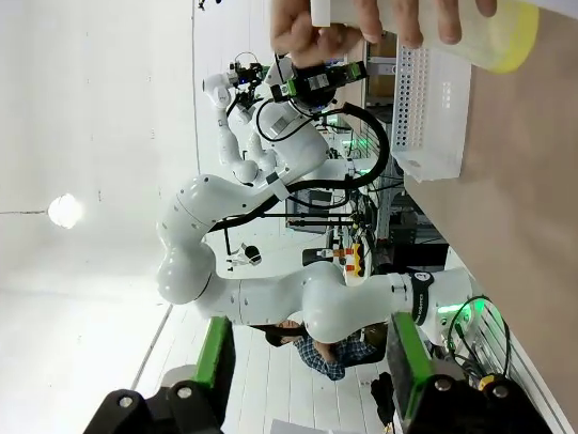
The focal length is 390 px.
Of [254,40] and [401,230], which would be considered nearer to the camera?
[401,230]

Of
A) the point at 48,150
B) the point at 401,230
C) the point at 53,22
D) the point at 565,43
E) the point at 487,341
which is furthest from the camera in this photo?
the point at 48,150

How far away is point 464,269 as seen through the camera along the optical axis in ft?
2.79

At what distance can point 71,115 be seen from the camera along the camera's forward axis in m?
4.14

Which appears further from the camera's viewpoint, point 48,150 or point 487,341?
point 48,150

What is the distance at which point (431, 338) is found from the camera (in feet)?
2.83

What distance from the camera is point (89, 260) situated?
430.5 centimetres

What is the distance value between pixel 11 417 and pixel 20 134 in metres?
3.37

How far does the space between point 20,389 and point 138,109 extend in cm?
327.1

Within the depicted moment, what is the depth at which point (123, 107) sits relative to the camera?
13.761 ft

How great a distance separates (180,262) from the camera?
2.587ft

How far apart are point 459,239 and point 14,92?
4.99 meters

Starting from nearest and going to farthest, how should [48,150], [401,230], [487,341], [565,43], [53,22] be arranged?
[565,43] → [487,341] → [401,230] → [53,22] → [48,150]

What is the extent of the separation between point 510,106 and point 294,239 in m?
4.25

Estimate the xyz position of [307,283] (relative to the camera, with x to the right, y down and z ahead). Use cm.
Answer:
(4.1, 15.0, 85.8)

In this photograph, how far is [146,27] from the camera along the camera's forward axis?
3.87m

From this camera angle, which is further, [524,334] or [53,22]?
[53,22]

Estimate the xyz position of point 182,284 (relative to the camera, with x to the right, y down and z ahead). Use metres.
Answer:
(-0.227, 0.143, 0.788)

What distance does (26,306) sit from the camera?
332.6 centimetres

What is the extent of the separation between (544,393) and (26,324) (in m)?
4.07

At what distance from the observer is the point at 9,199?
3.92 metres

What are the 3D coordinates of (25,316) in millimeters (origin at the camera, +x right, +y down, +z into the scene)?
(-2693, 994, 3189)

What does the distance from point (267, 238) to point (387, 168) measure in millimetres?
2968
